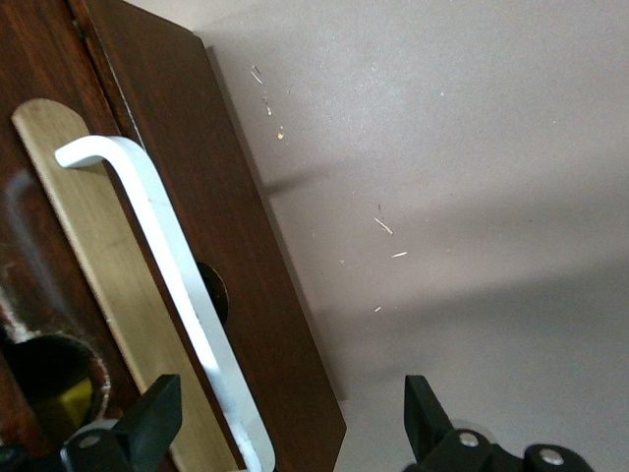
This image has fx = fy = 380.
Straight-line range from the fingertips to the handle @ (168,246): 8cm.
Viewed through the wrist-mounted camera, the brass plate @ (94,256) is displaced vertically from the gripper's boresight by 6cm up.
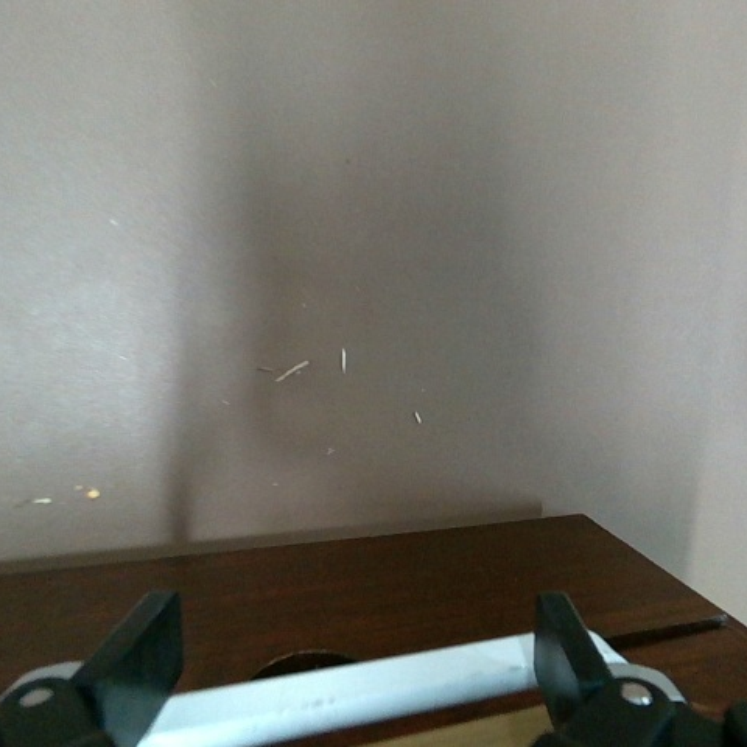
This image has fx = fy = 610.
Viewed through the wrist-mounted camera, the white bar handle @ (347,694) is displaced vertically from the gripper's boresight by 1cm down.
